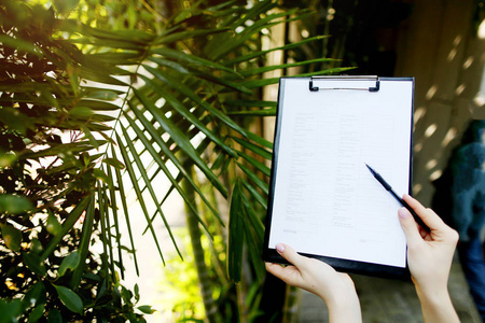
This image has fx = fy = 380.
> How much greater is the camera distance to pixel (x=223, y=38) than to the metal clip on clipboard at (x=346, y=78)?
0.156 m
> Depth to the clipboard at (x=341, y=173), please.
0.596 m
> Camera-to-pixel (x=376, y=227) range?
0.578 m
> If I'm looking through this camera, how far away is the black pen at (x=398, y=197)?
0.571 m
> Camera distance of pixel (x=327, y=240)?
0.591 m
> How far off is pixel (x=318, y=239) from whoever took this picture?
0.593 m
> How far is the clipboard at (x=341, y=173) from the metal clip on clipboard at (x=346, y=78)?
0.153 m
